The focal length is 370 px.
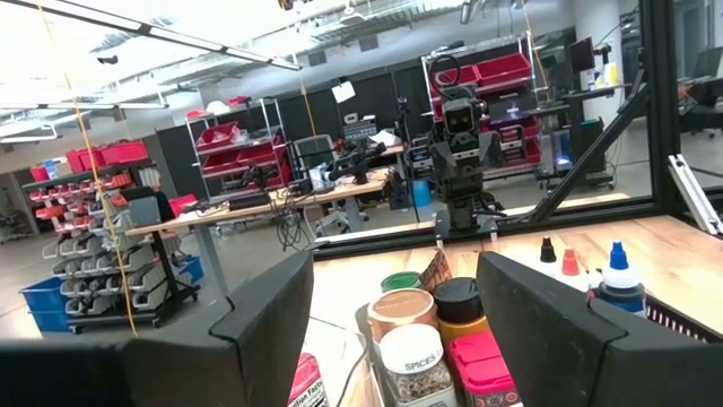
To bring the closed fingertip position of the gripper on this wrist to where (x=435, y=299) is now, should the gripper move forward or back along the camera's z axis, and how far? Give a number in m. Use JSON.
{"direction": "forward", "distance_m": 0.209}

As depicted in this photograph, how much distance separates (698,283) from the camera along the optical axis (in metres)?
0.44

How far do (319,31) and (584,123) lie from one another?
305.8 cm

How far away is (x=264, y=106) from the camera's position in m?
4.44

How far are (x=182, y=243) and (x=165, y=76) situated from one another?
2.31 meters

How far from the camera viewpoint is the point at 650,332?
6.0cm

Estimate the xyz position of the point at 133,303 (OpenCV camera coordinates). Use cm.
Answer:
(-175.3, 73.6, 275.7)

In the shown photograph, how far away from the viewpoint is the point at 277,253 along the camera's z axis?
12.600ft

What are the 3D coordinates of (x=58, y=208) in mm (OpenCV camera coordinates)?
(-2467, 15, 2913)

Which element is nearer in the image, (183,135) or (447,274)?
(447,274)

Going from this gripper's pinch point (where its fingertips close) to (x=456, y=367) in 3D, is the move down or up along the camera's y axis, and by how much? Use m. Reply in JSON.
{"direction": "down", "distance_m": 0.107}

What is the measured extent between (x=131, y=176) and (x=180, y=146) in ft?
7.12

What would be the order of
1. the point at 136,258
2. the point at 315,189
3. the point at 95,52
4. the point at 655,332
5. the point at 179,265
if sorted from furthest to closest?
1. the point at 95,52
2. the point at 179,265
3. the point at 136,258
4. the point at 315,189
5. the point at 655,332

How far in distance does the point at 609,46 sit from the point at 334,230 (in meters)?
3.29

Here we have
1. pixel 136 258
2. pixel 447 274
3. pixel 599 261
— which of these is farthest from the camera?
pixel 136 258

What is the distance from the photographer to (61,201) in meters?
2.92

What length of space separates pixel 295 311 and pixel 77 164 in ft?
11.51

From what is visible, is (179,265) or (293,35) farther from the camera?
(293,35)

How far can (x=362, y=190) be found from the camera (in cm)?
208.1

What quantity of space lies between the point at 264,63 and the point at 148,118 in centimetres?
171.7

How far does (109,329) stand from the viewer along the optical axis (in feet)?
9.42

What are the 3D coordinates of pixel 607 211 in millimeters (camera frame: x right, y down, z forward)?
(466, 10, 696)

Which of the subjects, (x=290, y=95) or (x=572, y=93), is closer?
(x=572, y=93)

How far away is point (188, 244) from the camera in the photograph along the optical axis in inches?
147.30

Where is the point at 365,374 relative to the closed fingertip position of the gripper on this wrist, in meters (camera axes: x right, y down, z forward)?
(-0.009, 0.111, 0.172)

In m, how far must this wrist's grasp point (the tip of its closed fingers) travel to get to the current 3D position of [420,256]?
0.64

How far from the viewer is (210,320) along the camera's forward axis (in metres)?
0.07
